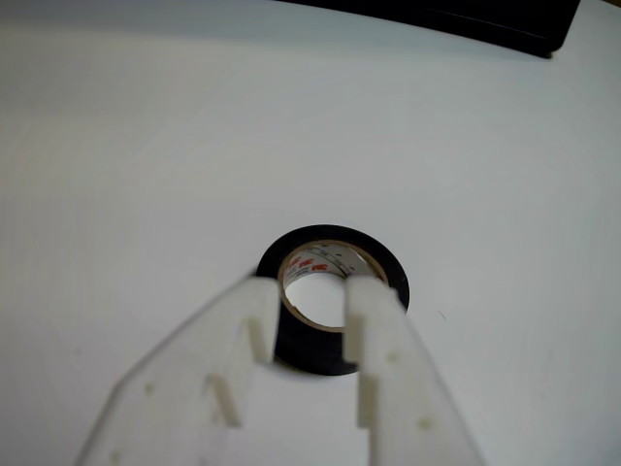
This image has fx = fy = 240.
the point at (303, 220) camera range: 200 millimeters
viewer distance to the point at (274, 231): 195 millimeters
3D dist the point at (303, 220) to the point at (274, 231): 26 millimeters
